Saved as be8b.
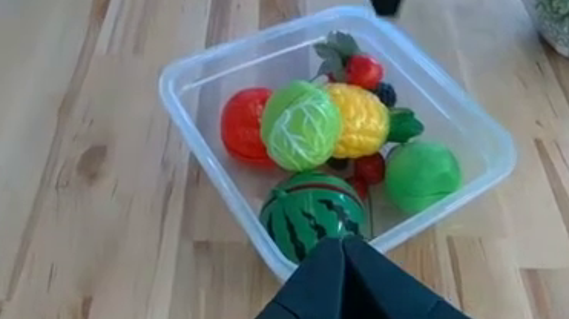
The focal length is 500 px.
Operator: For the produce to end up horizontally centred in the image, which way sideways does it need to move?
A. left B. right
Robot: A.
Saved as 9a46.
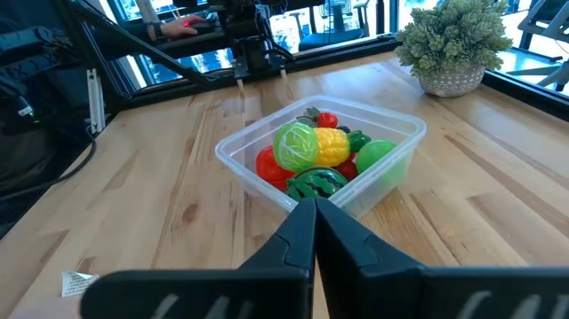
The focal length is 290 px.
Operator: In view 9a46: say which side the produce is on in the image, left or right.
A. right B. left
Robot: A.
